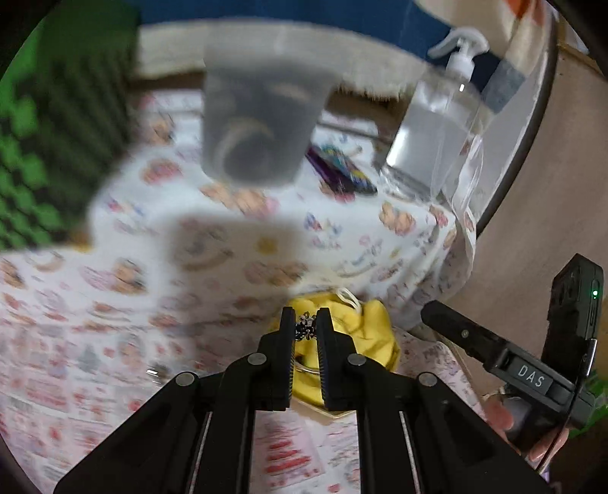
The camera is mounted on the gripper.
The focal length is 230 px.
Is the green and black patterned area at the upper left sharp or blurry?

It is blurry.

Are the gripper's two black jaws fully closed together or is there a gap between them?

There is a gap between them, so the gripper is partly open.

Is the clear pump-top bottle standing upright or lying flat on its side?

It is standing upright, appearing tilted in the view.

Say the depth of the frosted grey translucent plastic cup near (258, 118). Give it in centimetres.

About 11.4 cm.

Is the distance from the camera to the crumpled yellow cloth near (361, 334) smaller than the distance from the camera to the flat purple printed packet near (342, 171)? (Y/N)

N

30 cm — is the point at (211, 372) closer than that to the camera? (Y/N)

Y

